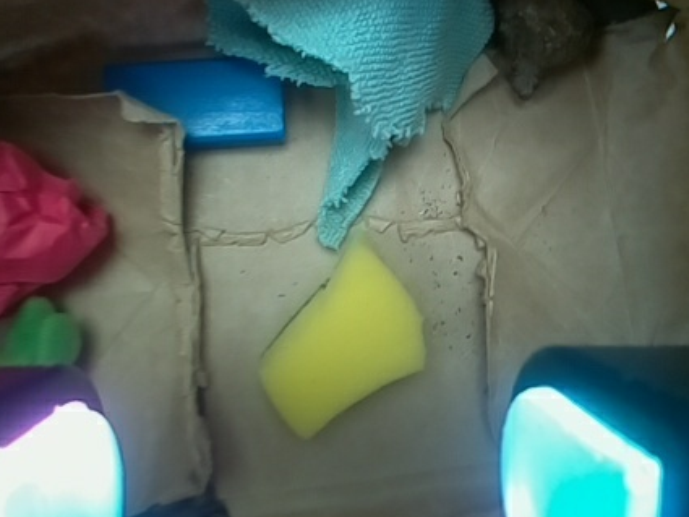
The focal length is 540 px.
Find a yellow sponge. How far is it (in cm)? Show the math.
Position in the image: (342, 341)
Endpoints: (263, 387), (406, 291)
Size in the image = √((406 - 263)² + (387 - 291)²) = 172 px
Actual size ≈ 5.3 cm
Distance = focal length · actual size / size in the image = 540 · 5.3 / 172 = 16.6 cm
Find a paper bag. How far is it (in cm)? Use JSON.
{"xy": [642, 222], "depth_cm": 18.3}
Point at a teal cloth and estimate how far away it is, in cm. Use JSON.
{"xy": [367, 42], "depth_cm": 14.5}
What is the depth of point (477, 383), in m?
0.186
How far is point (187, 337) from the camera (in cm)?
18.6
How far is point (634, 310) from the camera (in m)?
0.185
